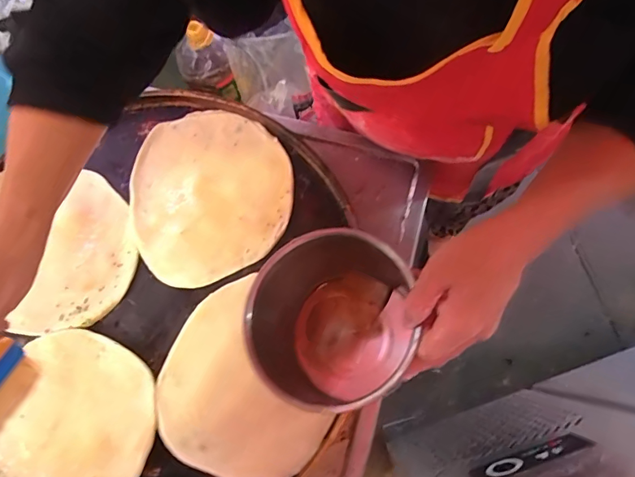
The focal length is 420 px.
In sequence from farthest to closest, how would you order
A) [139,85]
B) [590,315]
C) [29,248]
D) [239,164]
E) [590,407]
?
[590,315]
[590,407]
[239,164]
[139,85]
[29,248]

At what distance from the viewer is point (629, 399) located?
0.67 metres

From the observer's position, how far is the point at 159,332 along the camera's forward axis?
1.784ft

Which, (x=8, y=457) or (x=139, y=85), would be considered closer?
(x=139, y=85)

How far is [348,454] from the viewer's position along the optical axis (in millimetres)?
523

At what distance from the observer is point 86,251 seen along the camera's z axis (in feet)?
1.87

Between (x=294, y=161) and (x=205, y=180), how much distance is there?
0.411 feet

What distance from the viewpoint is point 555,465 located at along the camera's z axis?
52.4cm

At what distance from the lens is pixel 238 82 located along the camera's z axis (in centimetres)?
124.7

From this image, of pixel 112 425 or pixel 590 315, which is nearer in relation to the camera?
pixel 112 425

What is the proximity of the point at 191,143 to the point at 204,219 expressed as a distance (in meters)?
0.12

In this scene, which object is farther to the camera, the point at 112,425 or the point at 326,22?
the point at 112,425

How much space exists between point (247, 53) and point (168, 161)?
2.279 feet

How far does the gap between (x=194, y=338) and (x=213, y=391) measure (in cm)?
6.9

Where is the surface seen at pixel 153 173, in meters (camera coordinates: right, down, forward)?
(-0.228, -0.091, 0.590)

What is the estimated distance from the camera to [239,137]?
595 mm

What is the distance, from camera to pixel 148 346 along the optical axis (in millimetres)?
541

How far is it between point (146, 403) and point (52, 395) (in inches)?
4.78

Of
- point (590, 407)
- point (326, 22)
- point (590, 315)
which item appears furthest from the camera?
point (590, 315)

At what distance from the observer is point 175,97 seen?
608mm

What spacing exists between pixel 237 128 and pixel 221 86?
0.73 m

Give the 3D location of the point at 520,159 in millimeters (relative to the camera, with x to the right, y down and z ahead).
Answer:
(269, -104, 560)

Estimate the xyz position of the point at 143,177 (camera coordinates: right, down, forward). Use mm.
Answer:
(-241, -85, 587)
